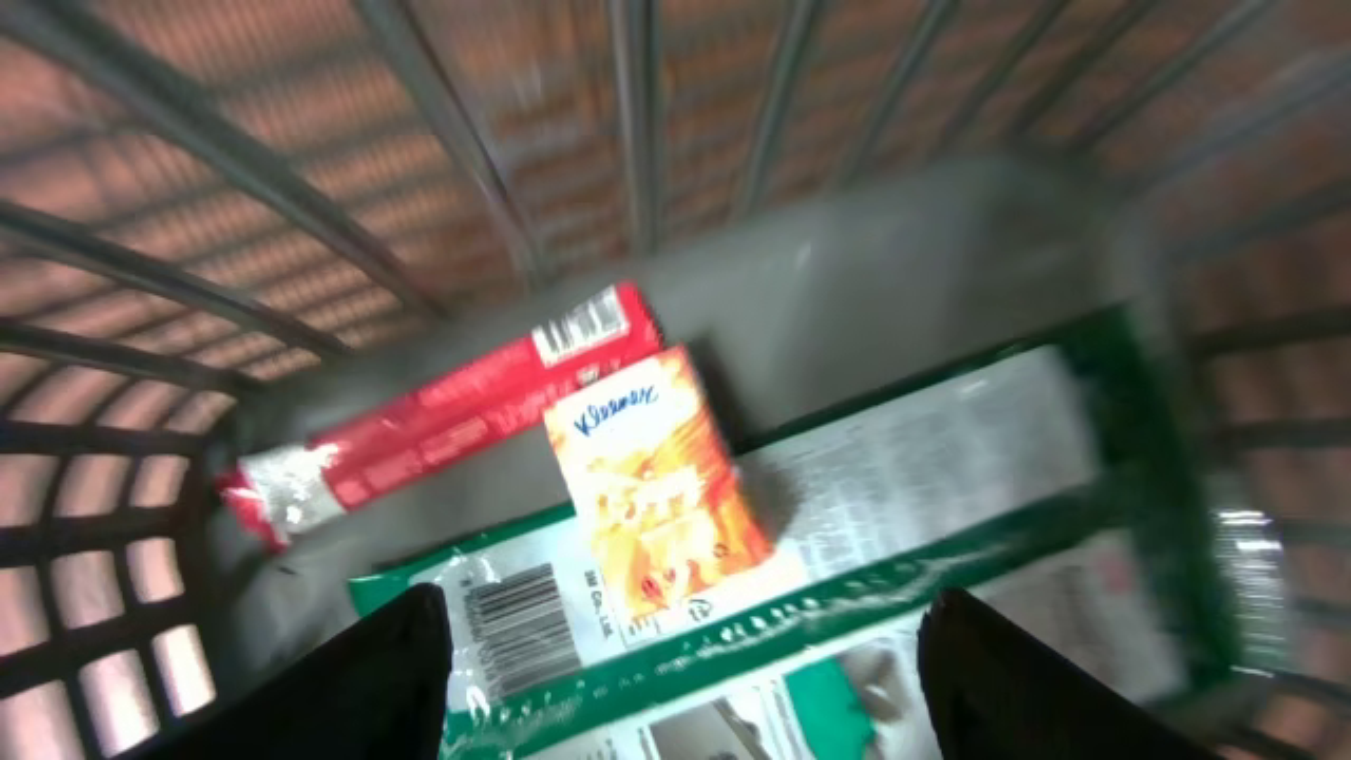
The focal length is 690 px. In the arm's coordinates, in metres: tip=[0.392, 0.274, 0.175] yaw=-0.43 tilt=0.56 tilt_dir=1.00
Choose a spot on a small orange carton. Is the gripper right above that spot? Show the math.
Small orange carton: at (649, 484)
Where the gripper would land: (645, 531)
Error right in the image ≈ 0.001 m
Error up in the image ≈ 0.014 m
Image right, in the arm's axes = (cos(yaw), sin(yaw)) = (cos(-0.43), sin(-0.43)) = (0.909, -0.417)
Image up, in the arm's axes = (-sin(yaw), cos(yaw)) = (0.417, 0.909)
Move = error right × image right + error up × image up = 0.001 × (0.909, -0.417) + 0.014 × (0.417, 0.909) = (0.007, 0.012) m
Target = tip + move = (0.392, 0.274) + (0.007, 0.012) = (0.399, 0.286) m
Length of the move = √(0.007² + 0.012²) = 0.014 m
Lined up (within 0.02 m)? 0.014 < 0.02, so yes
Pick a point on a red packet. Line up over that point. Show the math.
Red packet: at (423, 412)
Where the gripper would land: (645, 531)
Error right in the image ≈ -0.075 m
Error up in the image ≈ 0.036 m
Image right, in the arm's axes = (cos(yaw), sin(yaw)) = (cos(-0.43), sin(-0.43)) = (0.909, -0.417)
Image up, in the arm's axes = (-sin(yaw), cos(yaw)) = (0.417, 0.909)
Move = error right × image right + error up × image up = -0.075 × (0.909, -0.417) + 0.036 × (0.417, 0.909) = (-0.053, 0.064) m
Target = tip + move = (0.392, 0.274) + (-0.053, 0.064) = (0.339, 0.338) m
Length of the move = √((-0.053)² + 0.064²) = 0.083 m
Already lined up (within 0.02 m)? 0.083 ≥ 0.02, so no
